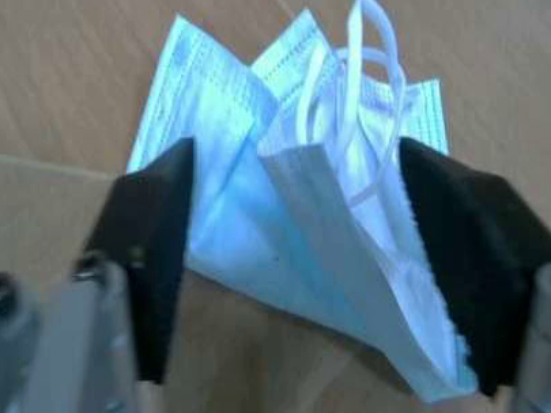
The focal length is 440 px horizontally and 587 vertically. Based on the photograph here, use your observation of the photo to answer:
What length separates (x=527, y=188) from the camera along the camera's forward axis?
178 millimetres

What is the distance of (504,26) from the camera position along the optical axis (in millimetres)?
197

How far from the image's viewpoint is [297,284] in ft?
0.48

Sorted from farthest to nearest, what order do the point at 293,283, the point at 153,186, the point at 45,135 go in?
the point at 45,135
the point at 293,283
the point at 153,186

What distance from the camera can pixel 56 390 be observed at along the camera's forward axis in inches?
2.54

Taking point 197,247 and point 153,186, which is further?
point 197,247

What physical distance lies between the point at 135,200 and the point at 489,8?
176mm

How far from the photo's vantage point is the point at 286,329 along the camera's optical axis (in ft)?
0.53

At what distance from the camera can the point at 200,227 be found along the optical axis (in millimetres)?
147

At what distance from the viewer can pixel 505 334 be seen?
0.09 metres

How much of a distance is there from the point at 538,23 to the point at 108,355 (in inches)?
8.12

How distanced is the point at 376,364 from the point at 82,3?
0.17 m

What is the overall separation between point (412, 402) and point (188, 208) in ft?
0.31

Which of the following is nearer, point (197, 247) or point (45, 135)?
point (197, 247)

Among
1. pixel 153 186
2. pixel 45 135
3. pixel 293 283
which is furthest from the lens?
pixel 45 135

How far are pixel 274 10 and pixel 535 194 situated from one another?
122 mm

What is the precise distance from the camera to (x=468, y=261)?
10.0 cm

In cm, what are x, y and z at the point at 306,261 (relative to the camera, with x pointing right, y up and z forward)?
(1.0, -1.3, 14.5)

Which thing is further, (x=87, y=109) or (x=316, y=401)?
(x=87, y=109)

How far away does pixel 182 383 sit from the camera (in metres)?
0.15

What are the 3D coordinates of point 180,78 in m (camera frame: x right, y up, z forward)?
(-0.035, 0.035, 0.157)

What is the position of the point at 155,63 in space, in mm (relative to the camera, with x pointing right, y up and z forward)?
(-52, 47, 185)

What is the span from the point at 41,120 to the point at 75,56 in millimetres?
26
